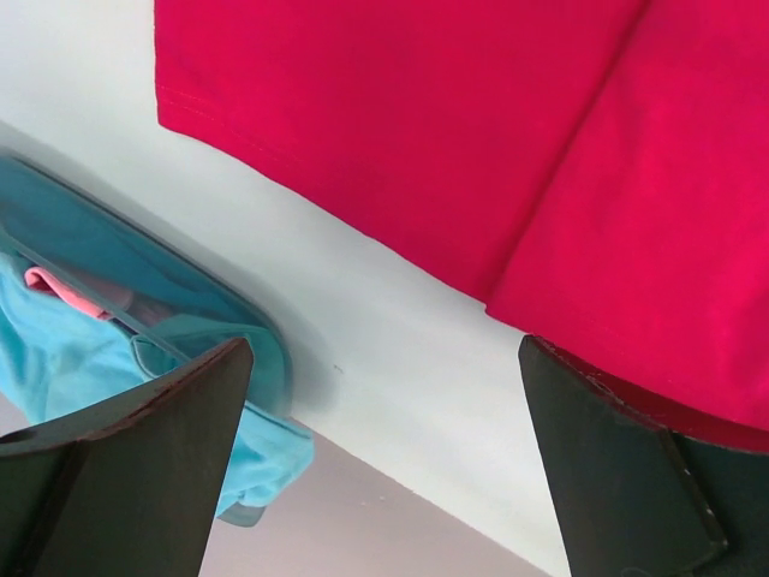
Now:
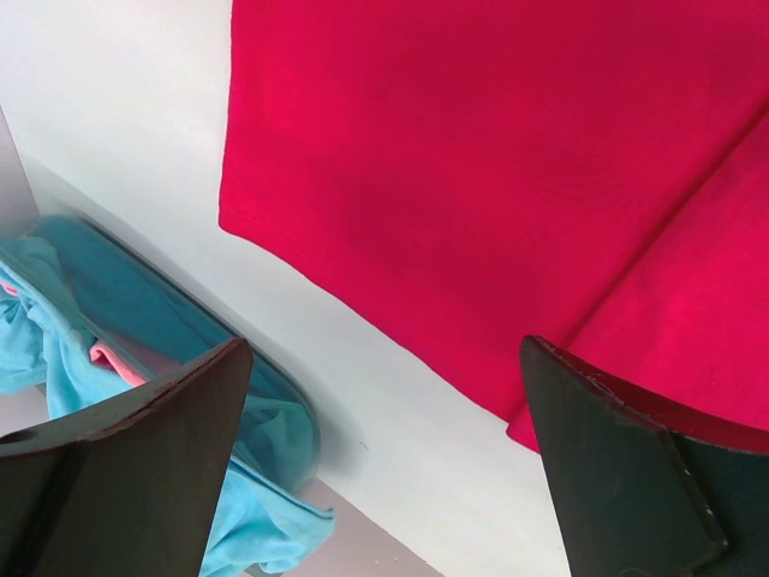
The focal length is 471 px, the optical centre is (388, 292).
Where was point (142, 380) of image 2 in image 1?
[87, 302]
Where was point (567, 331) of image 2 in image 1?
[543, 174]
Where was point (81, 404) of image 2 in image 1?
[27, 352]
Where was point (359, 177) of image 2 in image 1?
[307, 28]
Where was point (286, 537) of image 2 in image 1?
[261, 458]
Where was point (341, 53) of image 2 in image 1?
out of view
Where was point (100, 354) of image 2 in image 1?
[37, 277]
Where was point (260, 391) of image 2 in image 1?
[219, 314]
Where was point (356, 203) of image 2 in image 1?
[306, 64]
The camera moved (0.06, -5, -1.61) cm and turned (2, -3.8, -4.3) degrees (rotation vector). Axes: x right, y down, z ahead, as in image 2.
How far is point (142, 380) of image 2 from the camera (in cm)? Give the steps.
In image 1: (87, 302)
Lens distortion: small
Without the rotation = (87, 302) rotated by (-2, 3.8, 4.3) degrees = (129, 297)
Shift in y = 297 - 380 = -83 px
Pixels from centre = 297 - 292 = 5 px
Depth = (focal length * move down - pixels from centre * move ahead) / shift = (471 * (-5) - 5 * (-1.61)) / (-83) = (-2355 - (-8.05)) / (-83) = -2346.95 / (-83) = 28.3 cm
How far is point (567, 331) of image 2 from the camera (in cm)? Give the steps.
In image 1: (543, 174)
Lens distortion: small
Without the rotation = (543, 174) rotated by (-2, 3.8, 4.3) degrees = (585, 202)
Shift in y = 202 - 331 = -129 px
Pixels from centre = 202 - 292 = -90 px
Depth = (focal length * move down - pixels from centre * move ahead) / shift = (471 * (-5) - (-90) * (-1.61)) / (-129) = (-2355 - 144.9) / (-129) = -2499.9 / (-129) = 19.4 cm
